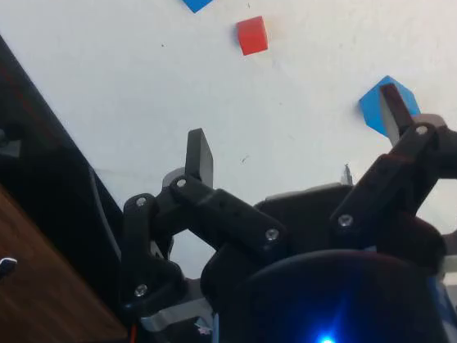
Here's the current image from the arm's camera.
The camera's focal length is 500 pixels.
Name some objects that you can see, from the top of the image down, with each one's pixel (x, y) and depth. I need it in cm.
1. red cube: [251, 33]; 56.1 cm
2. blue cube: [369, 104]; 64.5 cm

